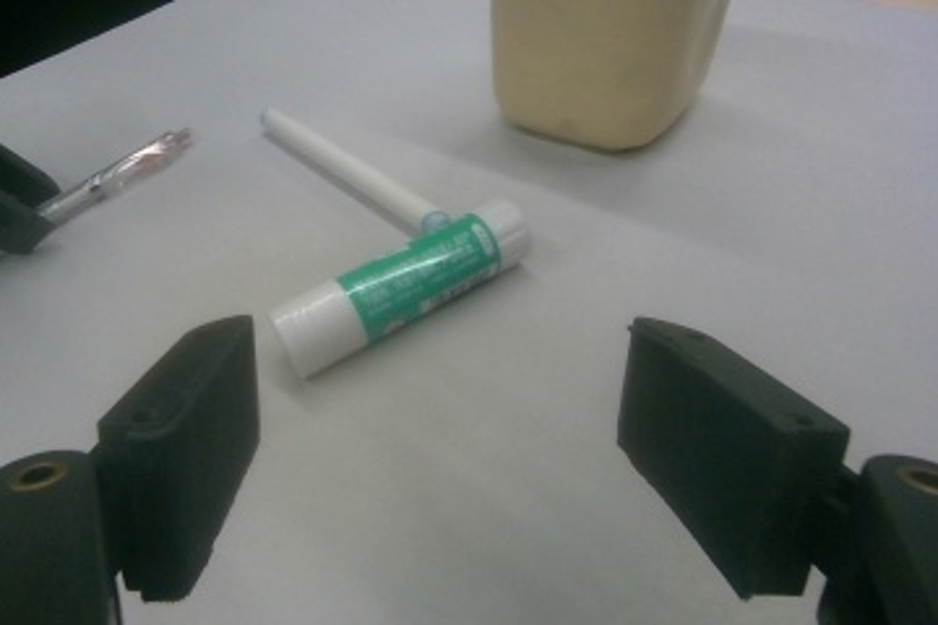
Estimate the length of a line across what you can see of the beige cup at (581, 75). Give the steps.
True span ≈ 9.1 cm
Edges: (496, 75), (704, 75)
Span in the image = 704 - 496 = 208 px
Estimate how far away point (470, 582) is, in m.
0.146
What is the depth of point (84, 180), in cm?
29.5
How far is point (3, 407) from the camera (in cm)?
20.9
